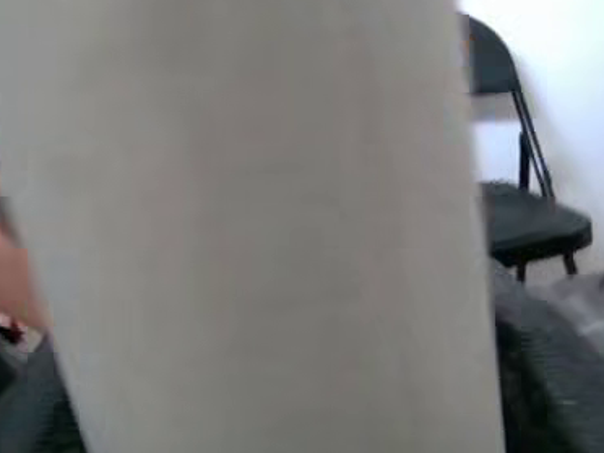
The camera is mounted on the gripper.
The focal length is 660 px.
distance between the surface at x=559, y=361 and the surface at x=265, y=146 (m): 0.04
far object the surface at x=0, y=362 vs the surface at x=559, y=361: surface at x=0, y=362
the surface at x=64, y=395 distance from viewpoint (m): 0.06
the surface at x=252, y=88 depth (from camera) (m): 0.05
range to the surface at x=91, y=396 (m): 0.06
